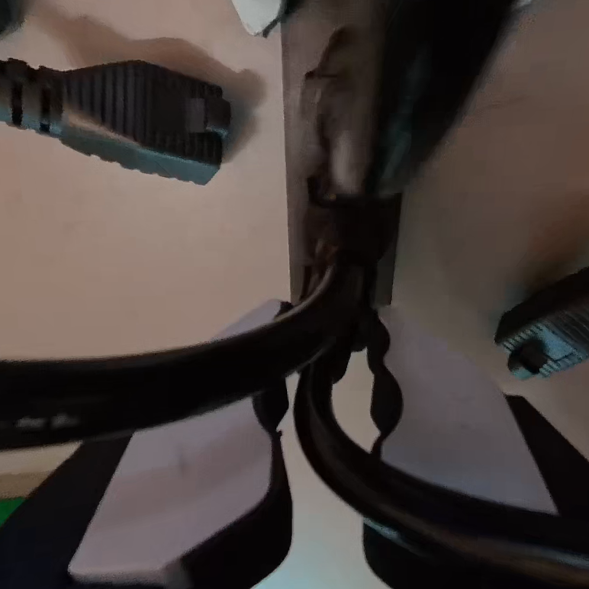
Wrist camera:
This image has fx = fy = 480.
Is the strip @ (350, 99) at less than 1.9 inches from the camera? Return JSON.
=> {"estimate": false}
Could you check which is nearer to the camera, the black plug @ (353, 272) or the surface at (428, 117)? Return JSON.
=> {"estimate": "surface at (428, 117)"}
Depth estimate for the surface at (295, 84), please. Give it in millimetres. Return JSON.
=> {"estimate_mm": 148}
